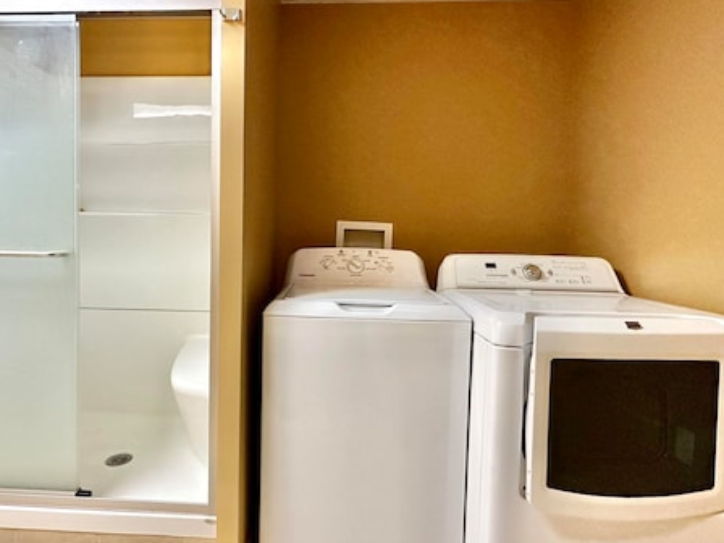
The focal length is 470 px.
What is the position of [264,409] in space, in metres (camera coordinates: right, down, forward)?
(-0.30, 0.41, 1.42)

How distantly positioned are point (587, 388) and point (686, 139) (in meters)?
0.87

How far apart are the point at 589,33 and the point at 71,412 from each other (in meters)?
2.55

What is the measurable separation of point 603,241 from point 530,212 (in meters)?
0.35

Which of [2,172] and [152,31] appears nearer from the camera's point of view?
[2,172]

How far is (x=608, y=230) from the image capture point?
2.01 metres

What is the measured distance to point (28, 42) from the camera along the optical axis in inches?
54.9

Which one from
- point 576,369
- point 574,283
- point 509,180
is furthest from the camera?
point 509,180

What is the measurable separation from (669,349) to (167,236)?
6.23 ft

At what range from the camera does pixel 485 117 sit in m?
2.23

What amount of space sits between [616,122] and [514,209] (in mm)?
540

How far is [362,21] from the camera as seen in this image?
2.15 meters

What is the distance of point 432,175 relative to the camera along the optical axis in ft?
7.35

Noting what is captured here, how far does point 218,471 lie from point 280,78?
167 cm

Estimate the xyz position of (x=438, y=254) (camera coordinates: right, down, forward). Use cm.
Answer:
(35, -9, 227)

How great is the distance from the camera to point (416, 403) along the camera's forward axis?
1.43 meters

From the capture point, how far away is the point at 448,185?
2.25m

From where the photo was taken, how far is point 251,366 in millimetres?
1489

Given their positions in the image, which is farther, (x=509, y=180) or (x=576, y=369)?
(x=509, y=180)

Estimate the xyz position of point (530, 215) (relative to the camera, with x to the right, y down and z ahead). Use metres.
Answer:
(0.77, -0.27, 2.30)

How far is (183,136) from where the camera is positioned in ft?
6.79

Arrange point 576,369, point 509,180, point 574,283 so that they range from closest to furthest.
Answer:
point 576,369
point 574,283
point 509,180

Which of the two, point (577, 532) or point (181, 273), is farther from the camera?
point (181, 273)
